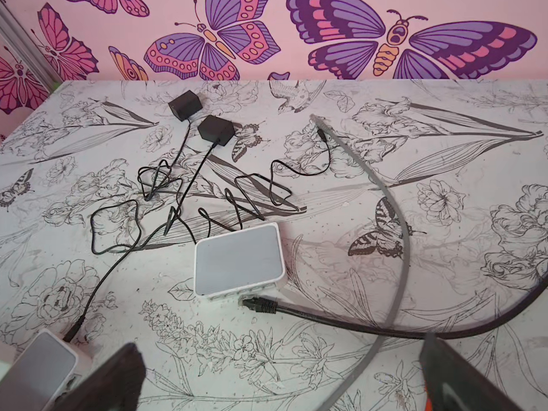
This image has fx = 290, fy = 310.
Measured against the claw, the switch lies left.
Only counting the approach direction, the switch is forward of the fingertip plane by 200 millimeters.
